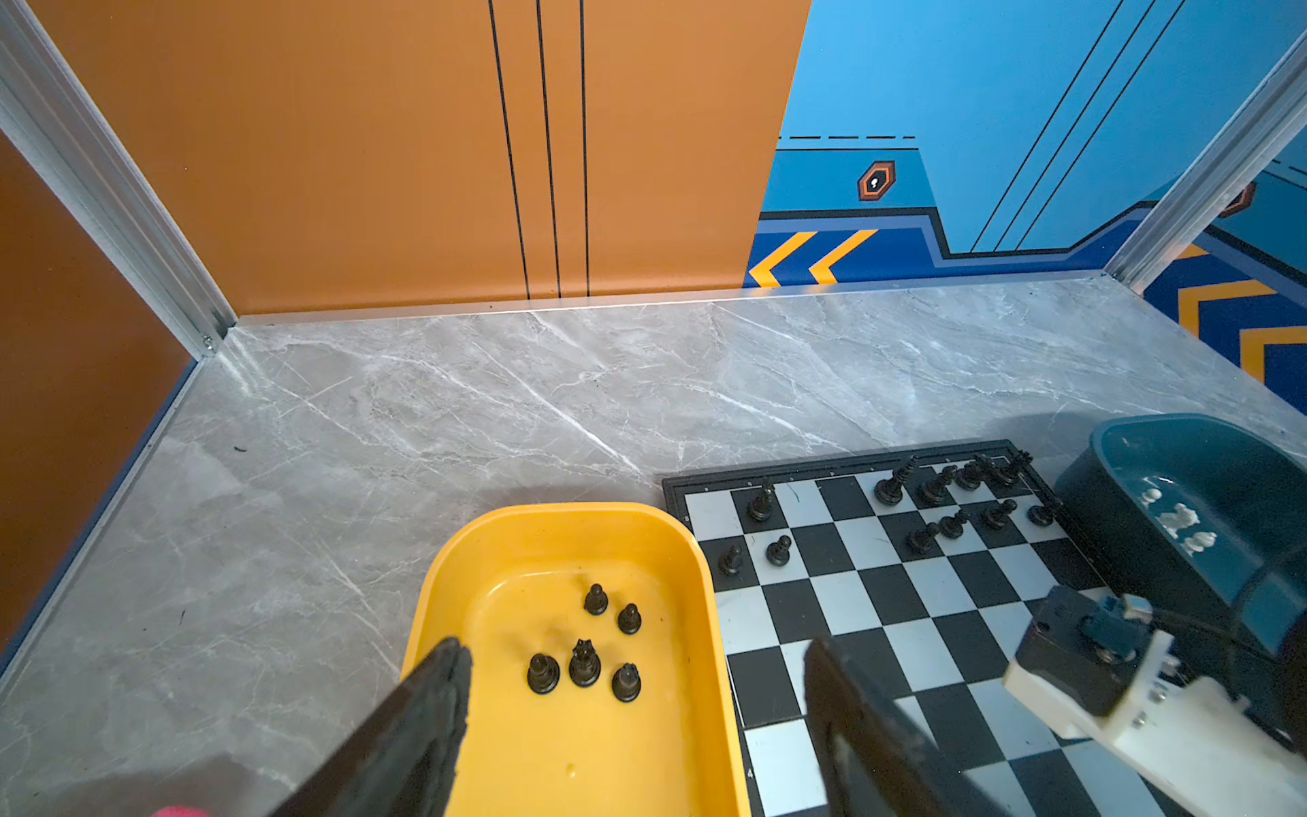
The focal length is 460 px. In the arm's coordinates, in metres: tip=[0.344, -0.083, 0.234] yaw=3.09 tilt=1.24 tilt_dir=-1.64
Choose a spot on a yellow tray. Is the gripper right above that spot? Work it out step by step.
Yellow tray: at (569, 750)
Spot straight below the gripper: (605, 797)
Error right in the picture ~ -0.022 m
Error up in the picture ~ 0.020 m
Picture right, in the arm's axes = (cos(yaw), sin(yaw)) = (cos(3.09), sin(3.09)) = (-0.999, 0.052)
Picture up, in the arm's axes = (-sin(yaw), cos(yaw)) = (-0.052, -0.999)
Move = error right * picture right + error up * picture up = -0.022 * (-0.999, 0.052) + 0.020 * (-0.052, -0.999) = (0.021, -0.021) m
New position = tip + move = (0.344, -0.083) + (0.021, -0.021) = (0.365, -0.104) m
Length of the move = sqrt(0.021**2 + (-0.021)**2) = 0.030 m
Lined up (within 0.02 m)? 0.030 >= 0.02, so no
